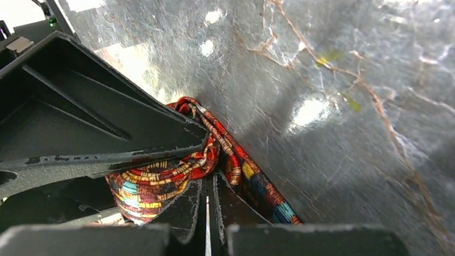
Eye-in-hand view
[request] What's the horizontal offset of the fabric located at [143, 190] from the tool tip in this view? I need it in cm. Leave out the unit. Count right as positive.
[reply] -2.8
